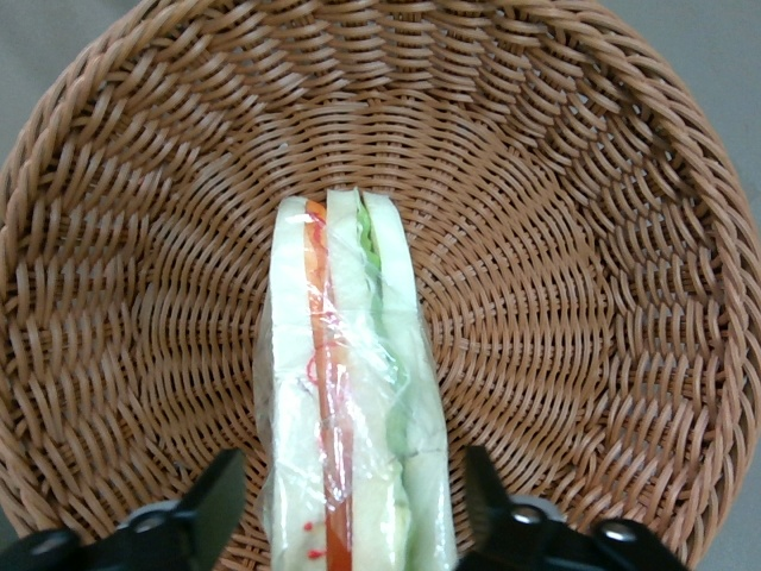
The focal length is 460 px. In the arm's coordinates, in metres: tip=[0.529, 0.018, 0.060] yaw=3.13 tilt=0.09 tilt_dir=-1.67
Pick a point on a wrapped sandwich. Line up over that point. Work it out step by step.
Wrapped sandwich: pixel (347, 393)
Where the gripper would land: (349, 440)
Error right in the picture ≈ 0.002 m
Error up in the picture ≈ 0.026 m
Picture right, in the arm's axes = (cos(yaw), sin(yaw)) = (cos(3.13), sin(3.13)) = (-1.000, 0.012)
Picture up, in the arm's axes = (-sin(yaw), cos(yaw)) = (-0.012, -1.000)
Move = error right × picture right + error up × picture up = 0.002 × (-1.000, 0.012) + 0.026 × (-0.012, -1.000) = (-0.002, -0.026) m
Goal = tip + move = (0.529, 0.018) + (-0.002, -0.026) = (0.527, -0.008) m
Distance to move = √((-0.002)² + (-0.026)²) = 0.026 m
Lined up to begin with (within 0.02 m)? 0.026 ≥ 0.02, so no
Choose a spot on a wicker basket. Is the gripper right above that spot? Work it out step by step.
Wicker basket: pixel (571, 177)
Where the gripper would land: (349, 440)
Error right in the picture ≈ 0.096 m
Error up in the picture ≈ 0.098 m
Picture right, in the arm's axes = (cos(yaw), sin(yaw)) = (cos(3.13), sin(3.13)) = (-1.000, 0.012)
Picture up, in the arm's axes = (-sin(yaw), cos(yaw)) = (-0.012, -1.000)
Move = error right × picture right + error up × picture up = 0.096 × (-1.000, 0.012) + 0.098 × (-0.012, -1.000) = (-0.097, -0.097) m
Goal = tip + move = (0.529, 0.018) + (-0.097, -0.097) = (0.432, -0.079) m
Distance to move = √((-0.097)² + (-0.097)²) = 0.137 m
Lined up (within 0.02 m)? 0.137 ≥ 0.02, so no
